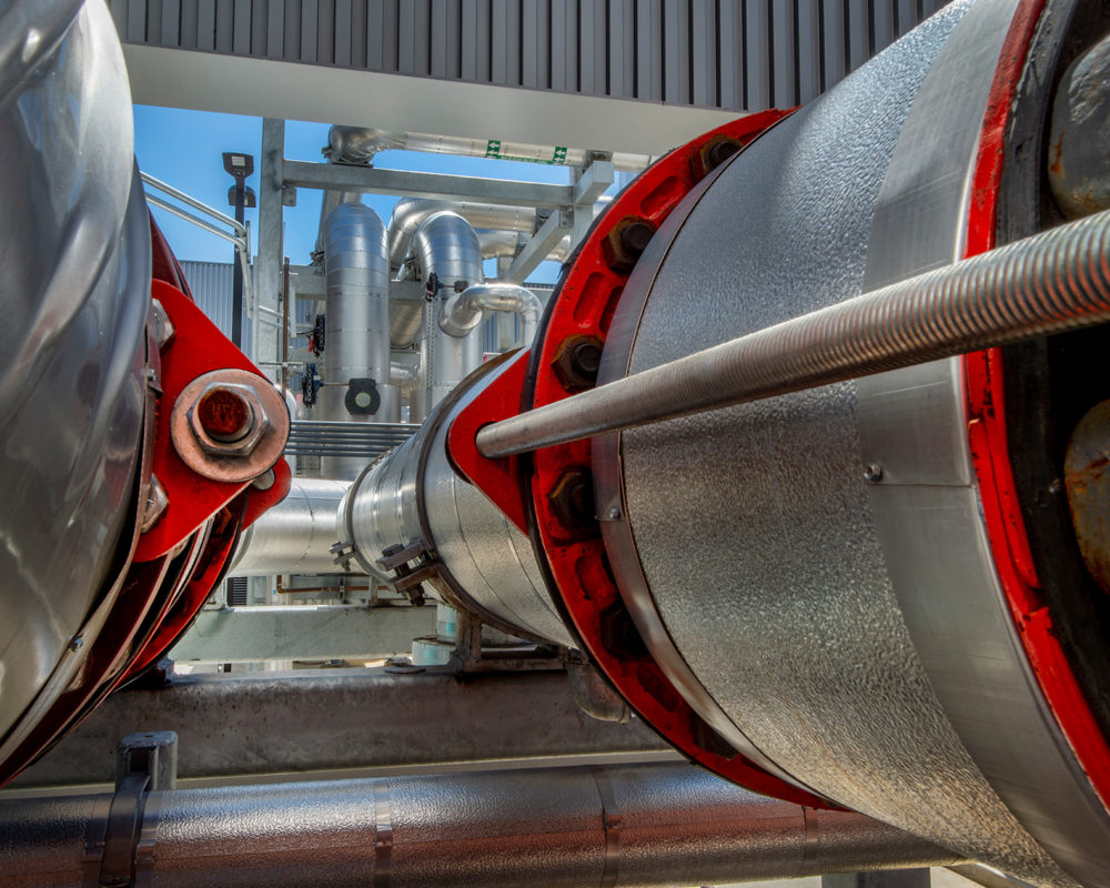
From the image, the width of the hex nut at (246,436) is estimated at 5.8 cm.
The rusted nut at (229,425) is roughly 9.0 cm across.
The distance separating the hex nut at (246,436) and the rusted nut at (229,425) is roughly 2.1 cm.
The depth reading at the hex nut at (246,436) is 108.5 cm.
